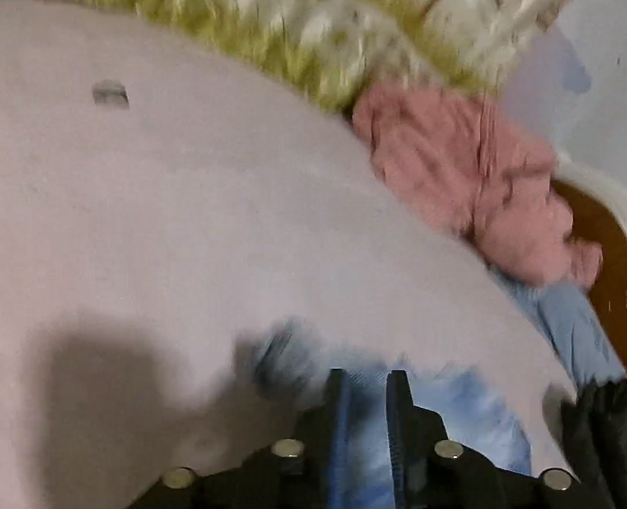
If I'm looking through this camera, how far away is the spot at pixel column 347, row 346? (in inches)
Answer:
12.2 in
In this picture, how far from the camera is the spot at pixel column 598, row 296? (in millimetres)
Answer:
897 mm
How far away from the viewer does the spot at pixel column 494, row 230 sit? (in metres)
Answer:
0.771 m
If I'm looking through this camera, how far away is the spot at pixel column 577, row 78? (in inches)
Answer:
42.1 in
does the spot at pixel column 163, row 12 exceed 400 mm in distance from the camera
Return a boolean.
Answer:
True
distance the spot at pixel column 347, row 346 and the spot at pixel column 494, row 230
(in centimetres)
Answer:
62.4 cm
